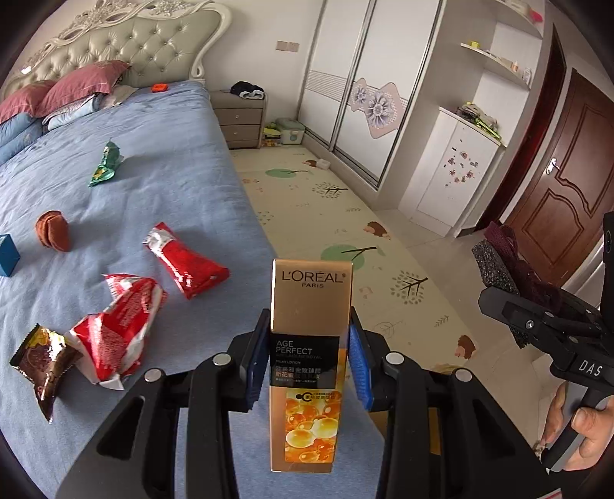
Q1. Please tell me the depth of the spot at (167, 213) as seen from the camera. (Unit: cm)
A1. 26.8

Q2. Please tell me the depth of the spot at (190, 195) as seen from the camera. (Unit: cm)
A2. 30.5

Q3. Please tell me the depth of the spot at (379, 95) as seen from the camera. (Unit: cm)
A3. 111.8

